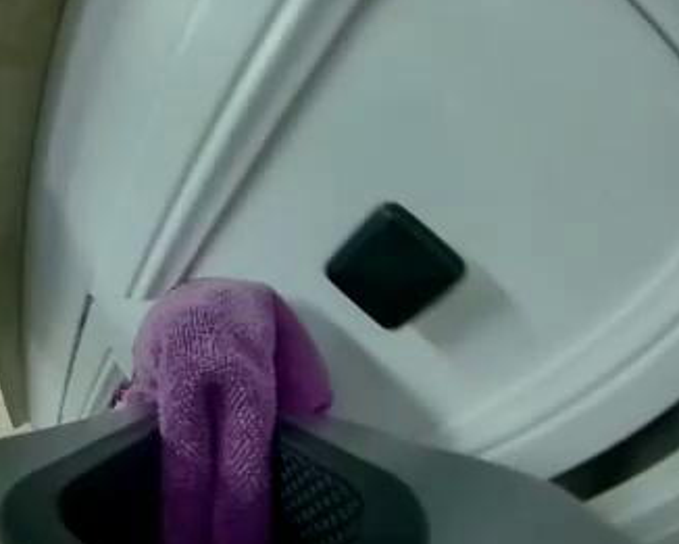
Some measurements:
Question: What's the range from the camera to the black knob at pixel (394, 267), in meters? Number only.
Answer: 0.088

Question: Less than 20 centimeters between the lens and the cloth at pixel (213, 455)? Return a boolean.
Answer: True

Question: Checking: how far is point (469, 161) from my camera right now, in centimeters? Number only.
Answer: 8.8

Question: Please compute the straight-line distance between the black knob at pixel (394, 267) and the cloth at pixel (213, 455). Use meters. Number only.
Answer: 0.073

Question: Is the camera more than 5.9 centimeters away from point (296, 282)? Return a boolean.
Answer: True

